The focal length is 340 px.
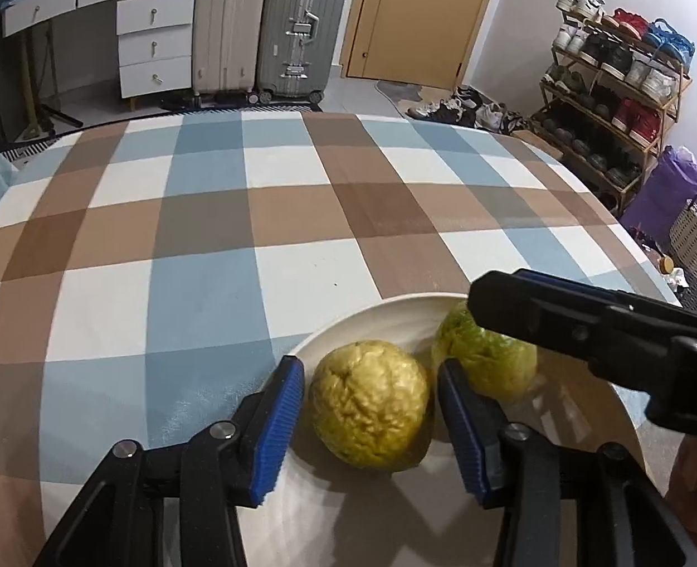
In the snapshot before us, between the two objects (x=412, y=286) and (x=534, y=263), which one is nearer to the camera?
(x=412, y=286)

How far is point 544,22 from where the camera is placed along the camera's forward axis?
1920 mm

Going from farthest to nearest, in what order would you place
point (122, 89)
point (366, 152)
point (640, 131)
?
point (122, 89) > point (640, 131) > point (366, 152)

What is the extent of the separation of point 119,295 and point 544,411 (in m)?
0.32

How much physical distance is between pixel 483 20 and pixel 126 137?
356.8 cm

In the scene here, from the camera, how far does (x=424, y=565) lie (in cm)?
13.4

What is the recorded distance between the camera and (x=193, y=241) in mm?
261

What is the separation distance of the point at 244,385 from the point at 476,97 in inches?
129.33

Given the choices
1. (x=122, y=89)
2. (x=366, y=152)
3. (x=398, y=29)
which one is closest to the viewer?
(x=366, y=152)

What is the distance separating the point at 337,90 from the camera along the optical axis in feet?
7.78

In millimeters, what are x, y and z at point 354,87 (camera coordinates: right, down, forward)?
(25, -1596, 2486)

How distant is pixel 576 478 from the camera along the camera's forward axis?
58 millimetres

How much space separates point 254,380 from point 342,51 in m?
3.09

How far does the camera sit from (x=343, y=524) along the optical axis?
0.15 m

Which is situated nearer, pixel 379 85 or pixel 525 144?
pixel 525 144

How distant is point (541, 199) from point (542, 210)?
0.03 metres

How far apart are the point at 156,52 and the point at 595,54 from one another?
2.48 meters

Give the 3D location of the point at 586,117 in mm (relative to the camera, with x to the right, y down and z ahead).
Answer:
(1586, -1114, 1692)

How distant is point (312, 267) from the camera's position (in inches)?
10.45

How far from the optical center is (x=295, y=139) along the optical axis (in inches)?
15.69

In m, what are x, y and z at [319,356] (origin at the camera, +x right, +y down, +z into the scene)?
(-0.016, 0.040, 0.184)

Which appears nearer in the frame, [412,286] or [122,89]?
[412,286]

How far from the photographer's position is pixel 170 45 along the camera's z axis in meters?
1.33
